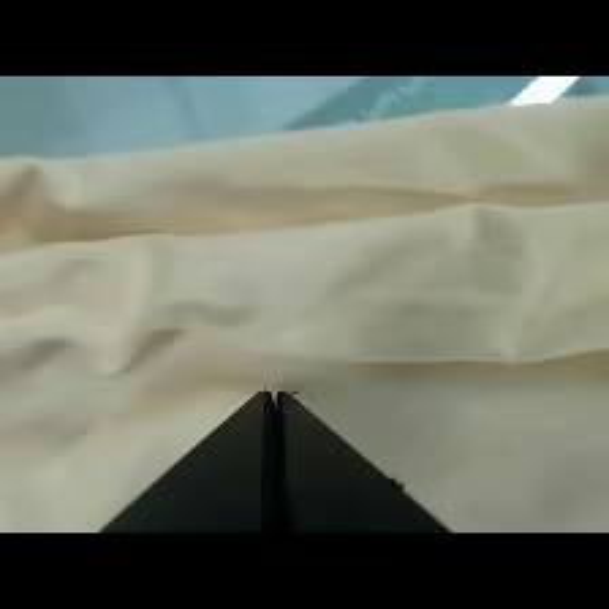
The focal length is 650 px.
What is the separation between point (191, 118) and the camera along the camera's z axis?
0.256m

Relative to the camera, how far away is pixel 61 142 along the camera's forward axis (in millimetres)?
221

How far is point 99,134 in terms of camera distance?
230 mm

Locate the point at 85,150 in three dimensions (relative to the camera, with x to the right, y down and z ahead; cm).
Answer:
(-6.9, -5.7, 22.7)

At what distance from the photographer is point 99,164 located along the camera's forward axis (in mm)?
225

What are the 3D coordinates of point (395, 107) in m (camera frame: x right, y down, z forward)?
(0.059, -0.109, 0.343)

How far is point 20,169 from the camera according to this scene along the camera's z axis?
210mm

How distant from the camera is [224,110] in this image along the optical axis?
0.266 meters

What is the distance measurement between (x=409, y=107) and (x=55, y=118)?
0.657 ft

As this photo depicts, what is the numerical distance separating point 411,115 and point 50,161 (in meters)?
0.208

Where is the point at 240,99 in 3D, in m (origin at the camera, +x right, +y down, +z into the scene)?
(-0.018, -0.090, 0.272)

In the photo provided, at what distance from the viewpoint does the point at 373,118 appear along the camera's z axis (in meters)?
0.331

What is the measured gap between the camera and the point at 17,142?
211mm

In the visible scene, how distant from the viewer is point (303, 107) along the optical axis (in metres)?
0.296
